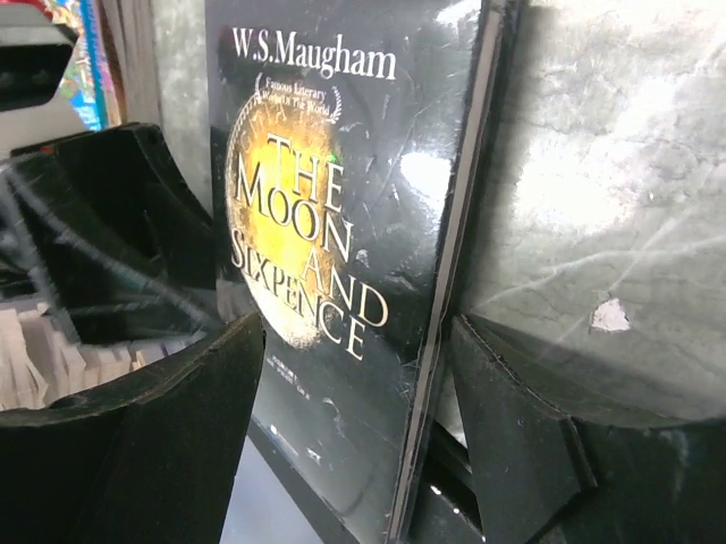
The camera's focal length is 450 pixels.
Along the optical axis, point column 231, row 349 is offset behind point column 127, row 506 by 5 cm.
In this photo, of point column 134, row 380 and point column 227, row 489, the one closer to the camera is point column 134, row 380.
Point column 199, row 82 lies at roughly 28 cm from the camera.
Point column 647, row 218 appears at a camera distance of 10 cm.
The distance between the lens and point column 329, row 419 is 20 cm.
